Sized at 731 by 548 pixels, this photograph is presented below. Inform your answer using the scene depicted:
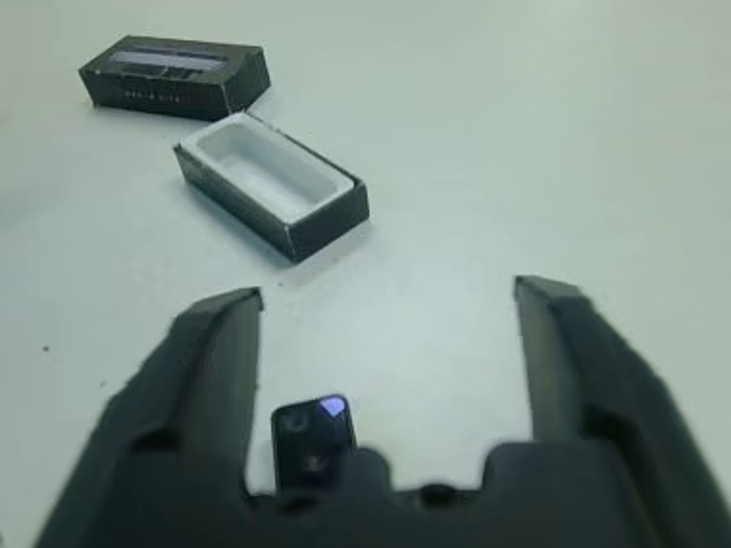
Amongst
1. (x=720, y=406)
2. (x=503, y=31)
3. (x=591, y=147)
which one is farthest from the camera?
(x=503, y=31)

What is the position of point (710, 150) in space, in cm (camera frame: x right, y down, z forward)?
(18.3, -6.5, 30.3)

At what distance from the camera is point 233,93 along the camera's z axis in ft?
1.220

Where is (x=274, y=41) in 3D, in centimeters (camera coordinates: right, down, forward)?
(-7.0, -17.8, 45.7)

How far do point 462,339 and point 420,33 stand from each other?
0.954 ft

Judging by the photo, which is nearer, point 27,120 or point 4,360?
point 4,360

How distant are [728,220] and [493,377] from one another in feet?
0.475

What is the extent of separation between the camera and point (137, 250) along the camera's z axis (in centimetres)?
29.4

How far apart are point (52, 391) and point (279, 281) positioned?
4.10 inches

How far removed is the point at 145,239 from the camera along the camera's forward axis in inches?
11.81

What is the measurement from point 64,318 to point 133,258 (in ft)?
0.144

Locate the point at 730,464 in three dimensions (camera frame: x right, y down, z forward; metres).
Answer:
(0.122, 0.063, 0.183)

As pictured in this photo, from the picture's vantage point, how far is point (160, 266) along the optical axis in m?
0.284

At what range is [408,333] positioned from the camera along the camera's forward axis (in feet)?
0.778

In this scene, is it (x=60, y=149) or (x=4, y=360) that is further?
(x=60, y=149)

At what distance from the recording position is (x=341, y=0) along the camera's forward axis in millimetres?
497

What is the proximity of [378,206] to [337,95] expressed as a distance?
12.3 cm

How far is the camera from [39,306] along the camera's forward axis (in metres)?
0.271

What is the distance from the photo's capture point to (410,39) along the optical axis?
17.09 inches

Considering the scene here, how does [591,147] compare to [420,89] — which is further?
[420,89]

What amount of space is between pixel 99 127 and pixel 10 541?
10.89 inches

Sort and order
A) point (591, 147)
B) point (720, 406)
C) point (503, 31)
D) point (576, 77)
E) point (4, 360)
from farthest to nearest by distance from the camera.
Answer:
point (503, 31), point (576, 77), point (591, 147), point (4, 360), point (720, 406)

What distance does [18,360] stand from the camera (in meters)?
0.248
